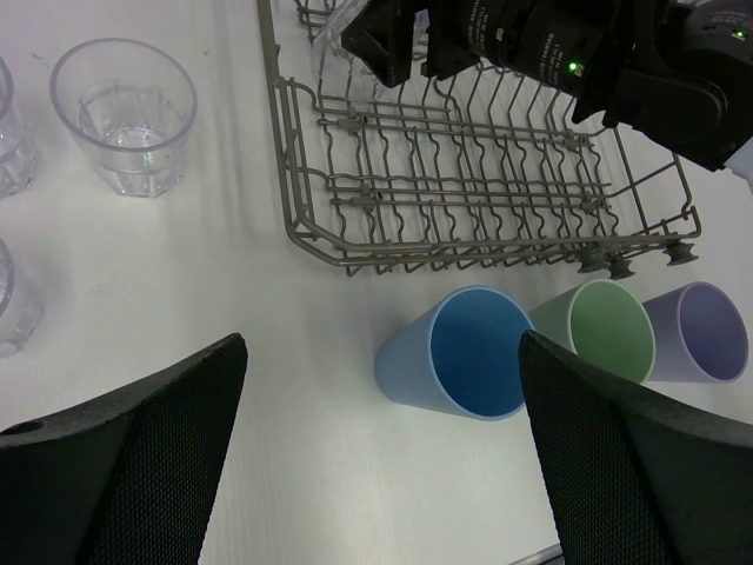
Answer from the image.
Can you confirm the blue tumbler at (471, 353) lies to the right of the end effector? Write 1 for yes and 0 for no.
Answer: 1
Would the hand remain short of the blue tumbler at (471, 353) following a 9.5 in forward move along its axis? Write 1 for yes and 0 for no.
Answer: 0
